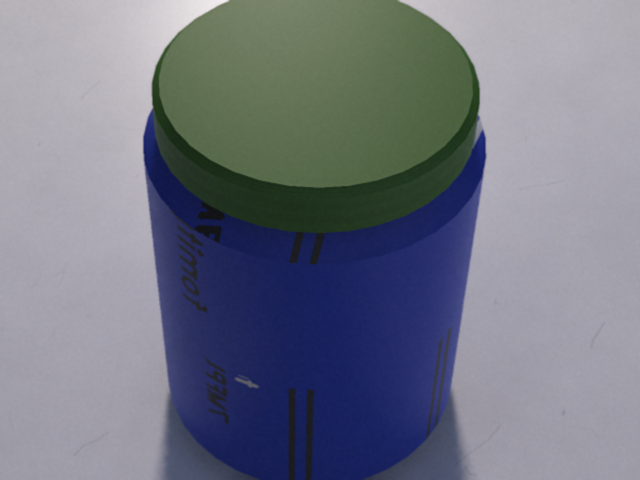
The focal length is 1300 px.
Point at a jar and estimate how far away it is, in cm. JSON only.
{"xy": [312, 229], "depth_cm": 30.2}
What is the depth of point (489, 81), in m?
0.51
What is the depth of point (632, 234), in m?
0.46
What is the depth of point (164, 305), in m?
0.36
